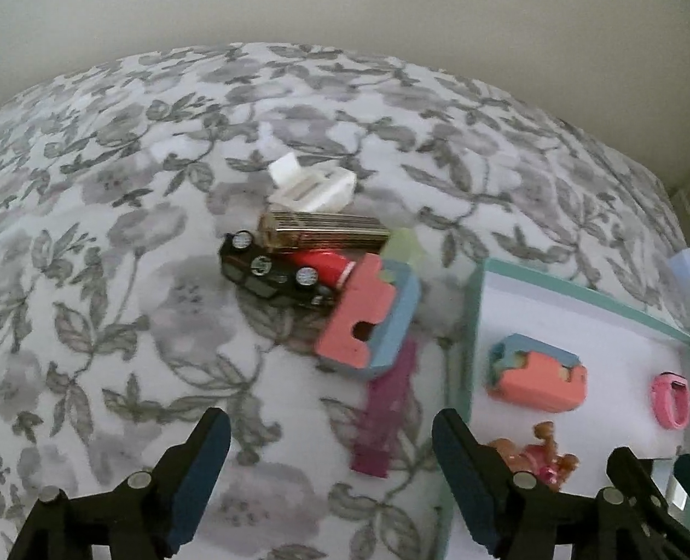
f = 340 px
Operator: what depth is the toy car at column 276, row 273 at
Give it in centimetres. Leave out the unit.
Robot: 17.7
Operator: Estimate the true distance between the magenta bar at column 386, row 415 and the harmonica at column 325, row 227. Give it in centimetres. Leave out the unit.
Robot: 11.0
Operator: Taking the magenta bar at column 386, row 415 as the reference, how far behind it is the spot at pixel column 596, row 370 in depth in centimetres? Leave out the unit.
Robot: 2.9
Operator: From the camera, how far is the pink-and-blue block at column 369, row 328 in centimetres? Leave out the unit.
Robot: 17.4
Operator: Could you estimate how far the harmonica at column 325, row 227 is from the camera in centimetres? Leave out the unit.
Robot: 19.0
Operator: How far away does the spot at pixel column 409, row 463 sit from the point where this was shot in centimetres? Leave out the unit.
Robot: 16.4
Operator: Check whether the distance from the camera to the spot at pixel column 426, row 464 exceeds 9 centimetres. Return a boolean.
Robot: true
